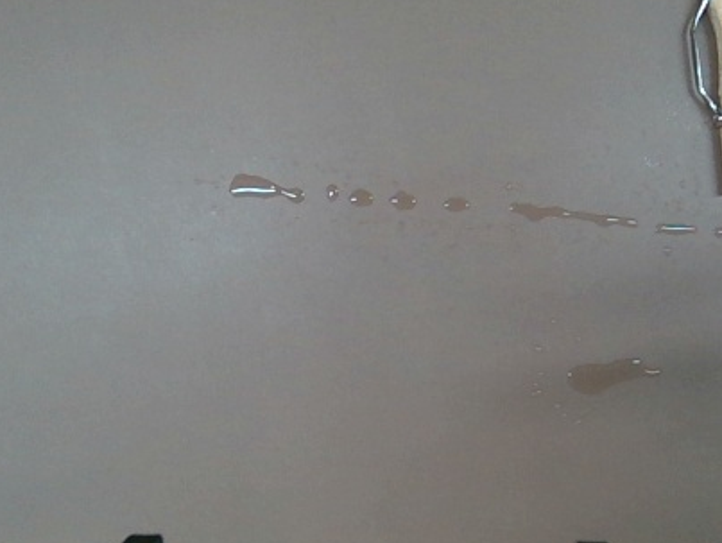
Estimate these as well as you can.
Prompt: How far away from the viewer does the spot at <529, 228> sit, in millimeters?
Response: 604

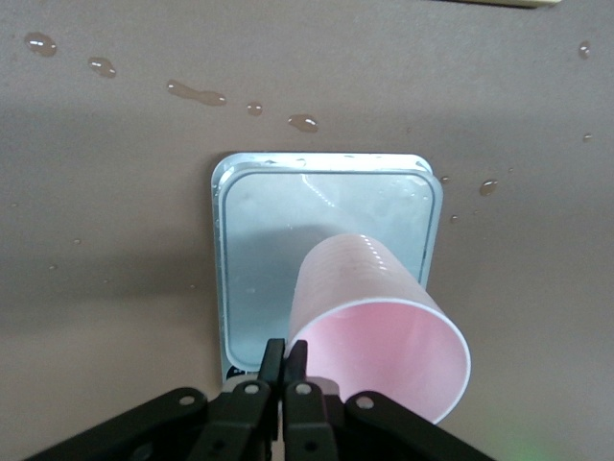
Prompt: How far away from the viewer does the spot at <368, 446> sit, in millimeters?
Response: 105

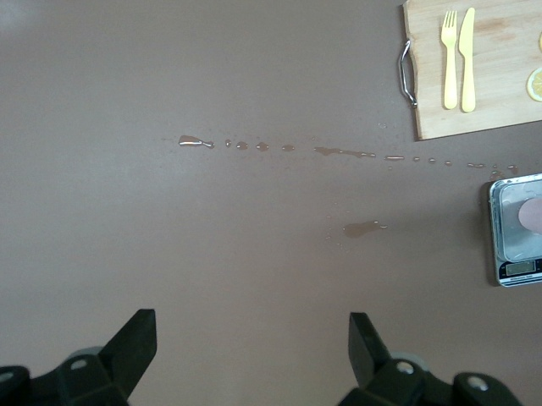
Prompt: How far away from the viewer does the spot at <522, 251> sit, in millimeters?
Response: 587

